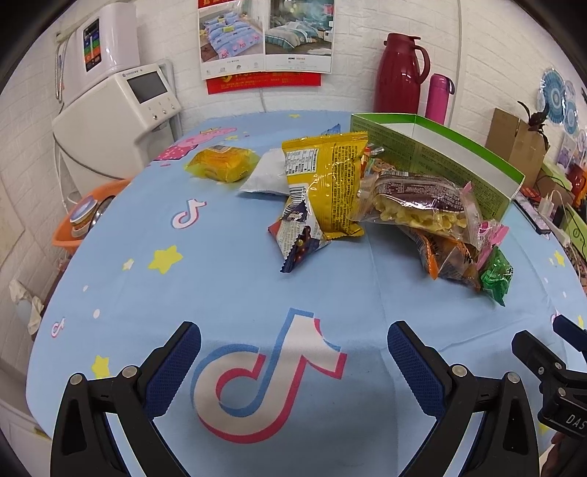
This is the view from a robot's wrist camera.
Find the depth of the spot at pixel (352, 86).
53.9 centimetres.
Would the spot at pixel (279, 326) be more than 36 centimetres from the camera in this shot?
No.
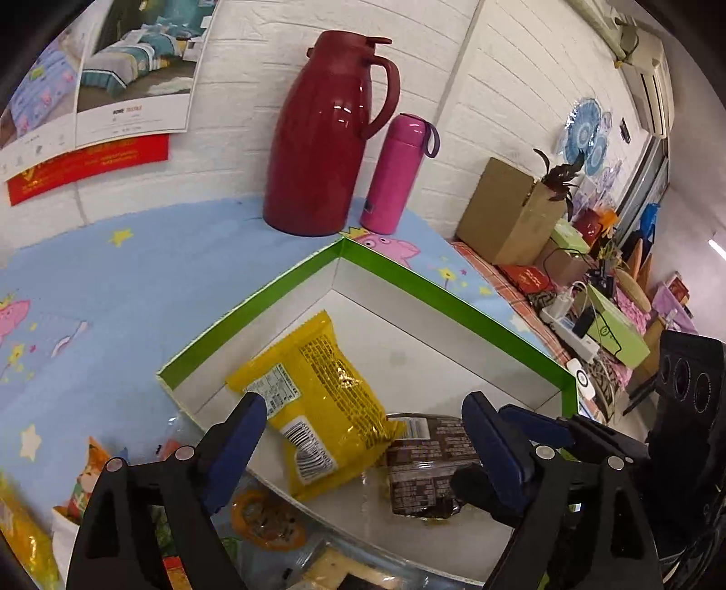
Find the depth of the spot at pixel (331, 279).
29.5 centimetres.
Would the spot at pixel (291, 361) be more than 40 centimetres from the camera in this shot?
No.
